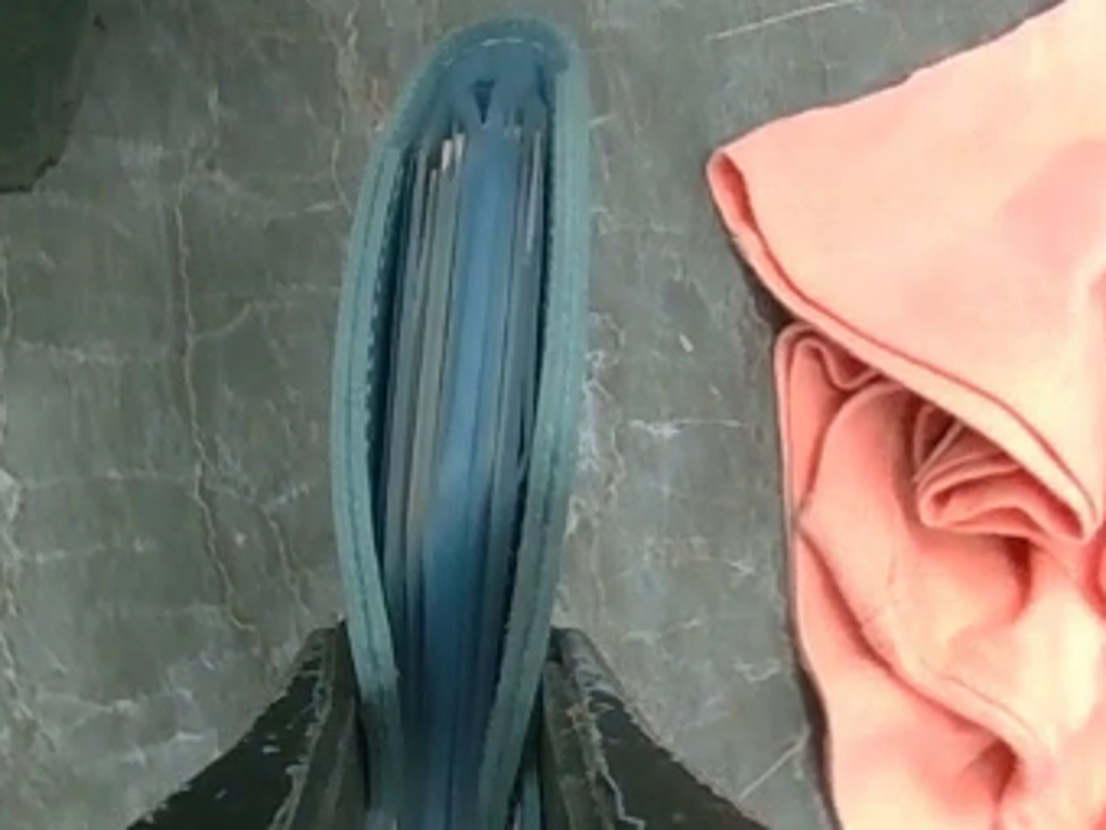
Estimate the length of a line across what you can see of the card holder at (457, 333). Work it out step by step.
Real span ≈ 1.9 cm
Opposite edges: (346, 605), (551, 612)
Span in the image = √((551 − 346)² + (612 − 605)²) = 205 px
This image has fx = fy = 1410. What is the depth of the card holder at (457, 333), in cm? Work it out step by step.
Depth = focal length × real span ÷ span in the image = 1410 × 1.9 ÷ 205 = 13.1 cm
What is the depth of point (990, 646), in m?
0.290
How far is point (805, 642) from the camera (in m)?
0.292
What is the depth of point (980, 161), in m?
0.337
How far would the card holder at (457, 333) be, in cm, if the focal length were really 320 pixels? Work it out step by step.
Depth = focal length × real span ÷ span in the image = 320 × 1.9 ÷ 205 = 3.0 cm
